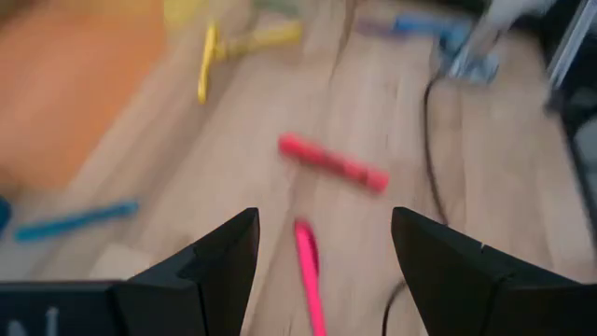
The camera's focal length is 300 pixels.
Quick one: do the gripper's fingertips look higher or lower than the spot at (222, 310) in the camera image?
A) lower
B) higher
B

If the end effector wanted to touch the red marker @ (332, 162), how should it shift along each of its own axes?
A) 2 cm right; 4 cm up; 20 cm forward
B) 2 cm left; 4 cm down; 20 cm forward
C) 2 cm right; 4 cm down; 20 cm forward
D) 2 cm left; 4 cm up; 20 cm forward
C

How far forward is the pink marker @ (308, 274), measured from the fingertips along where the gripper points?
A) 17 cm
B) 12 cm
B

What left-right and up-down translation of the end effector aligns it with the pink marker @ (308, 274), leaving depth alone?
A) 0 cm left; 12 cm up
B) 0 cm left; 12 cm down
B

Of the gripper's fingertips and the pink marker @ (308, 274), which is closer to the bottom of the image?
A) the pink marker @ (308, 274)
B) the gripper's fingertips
A

